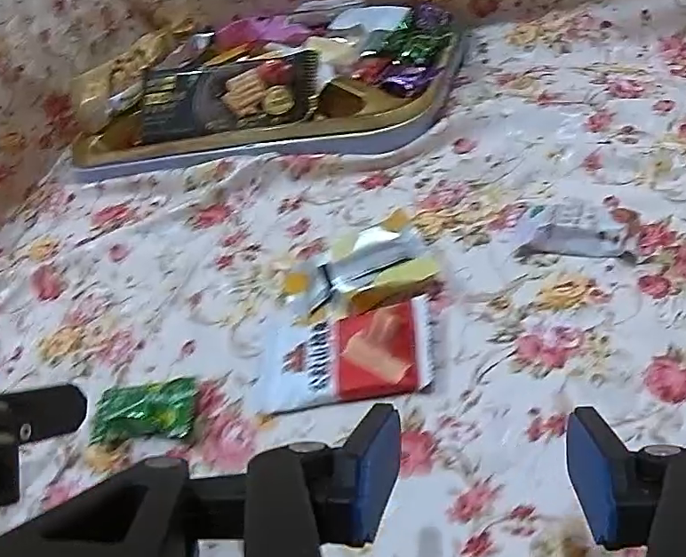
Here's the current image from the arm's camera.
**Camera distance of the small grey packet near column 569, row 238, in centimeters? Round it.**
Looks like 31 centimeters.

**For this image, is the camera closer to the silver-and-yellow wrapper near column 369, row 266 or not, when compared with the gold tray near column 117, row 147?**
Yes.

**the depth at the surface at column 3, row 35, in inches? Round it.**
Roughly 19 inches from the viewpoint.

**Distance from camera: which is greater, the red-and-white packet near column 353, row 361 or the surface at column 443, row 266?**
That's the surface at column 443, row 266.

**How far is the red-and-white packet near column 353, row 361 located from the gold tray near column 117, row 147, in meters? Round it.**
They're about 0.30 meters apart.

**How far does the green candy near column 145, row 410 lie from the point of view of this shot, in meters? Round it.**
It's roughly 0.29 meters from the lens.

